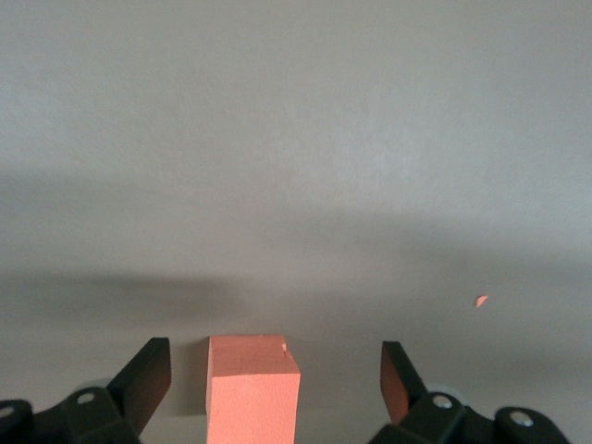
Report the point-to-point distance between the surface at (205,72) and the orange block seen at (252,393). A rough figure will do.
I get 9 in.
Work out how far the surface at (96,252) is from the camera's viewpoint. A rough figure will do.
Looks like 10 in.
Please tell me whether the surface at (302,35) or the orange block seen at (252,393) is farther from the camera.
That would be the surface at (302,35).
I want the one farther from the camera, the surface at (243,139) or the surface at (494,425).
The surface at (243,139) is further away.
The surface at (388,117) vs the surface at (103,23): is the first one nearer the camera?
No
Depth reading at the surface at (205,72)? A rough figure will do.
Approximately 10 in.
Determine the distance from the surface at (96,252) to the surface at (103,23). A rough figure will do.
6 in
